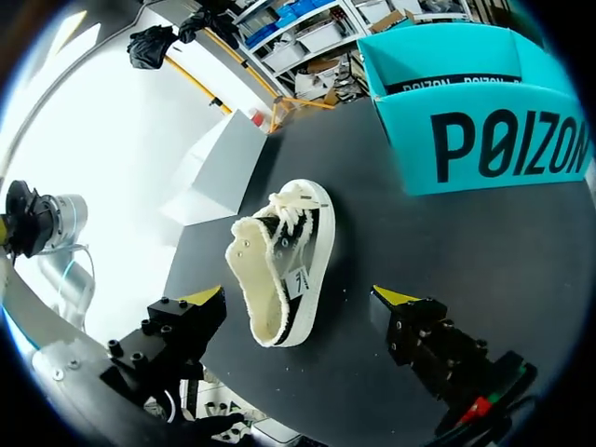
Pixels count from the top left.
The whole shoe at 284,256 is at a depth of 8.5 in.
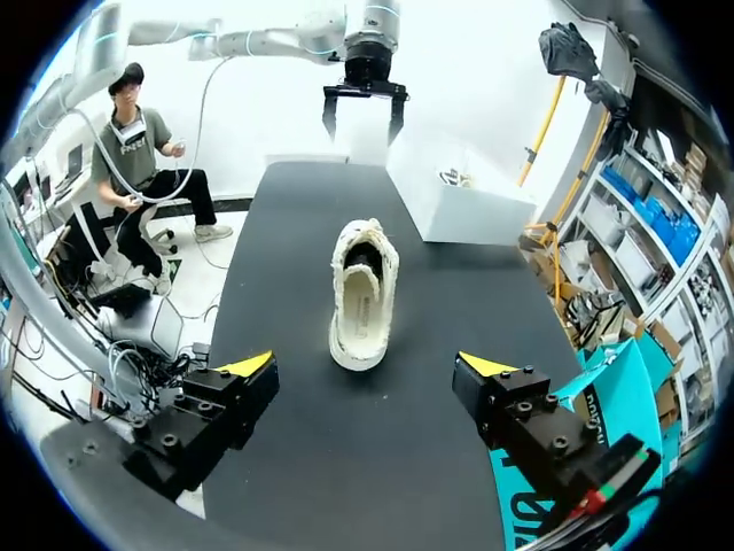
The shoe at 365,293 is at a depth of 12.6 in.
